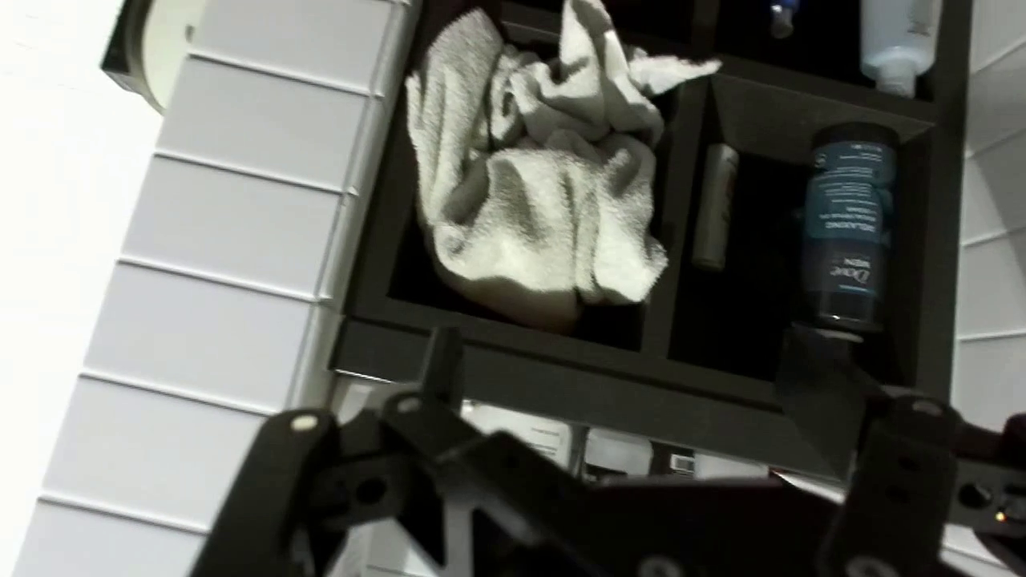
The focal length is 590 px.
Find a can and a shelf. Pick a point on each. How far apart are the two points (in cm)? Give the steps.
Can: pixel (846, 209), depth: about 47.1 cm
Shelf: pixel (576, 385), depth: about 41.3 cm
Difference across the image: about 25.8 cm
Depth difference = 47.1 - 41.3 = 5.8 cm
Total distance = sqrt(difference across the image^2 + depth difference^2) = sqrt(25.8^2 + 5.8^2) = 26.4 cm
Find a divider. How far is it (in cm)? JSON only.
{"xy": [679, 225], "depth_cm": 44.5}
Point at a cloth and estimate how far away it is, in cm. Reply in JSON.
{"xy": [528, 209], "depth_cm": 41.8}
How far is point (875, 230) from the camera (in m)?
0.467
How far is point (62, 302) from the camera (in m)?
0.626
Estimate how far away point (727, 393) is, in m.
0.417
